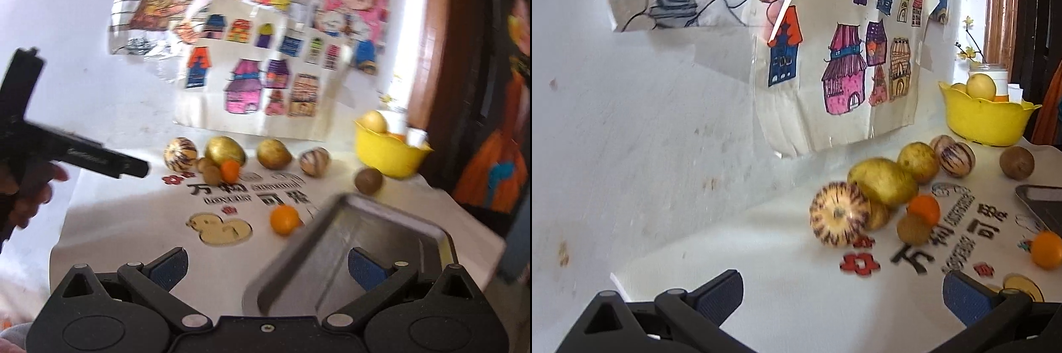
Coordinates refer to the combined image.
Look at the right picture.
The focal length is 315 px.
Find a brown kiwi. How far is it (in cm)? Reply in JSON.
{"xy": [913, 230], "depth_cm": 26.0}
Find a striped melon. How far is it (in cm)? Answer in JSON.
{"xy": [839, 213], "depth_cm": 23.7}
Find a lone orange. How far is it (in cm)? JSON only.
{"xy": [1048, 249], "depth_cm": 23.0}
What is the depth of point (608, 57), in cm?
15.1
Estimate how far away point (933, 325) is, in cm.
18.5
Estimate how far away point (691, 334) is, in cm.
6.8
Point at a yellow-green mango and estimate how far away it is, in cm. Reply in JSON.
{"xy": [882, 181], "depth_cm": 28.6}
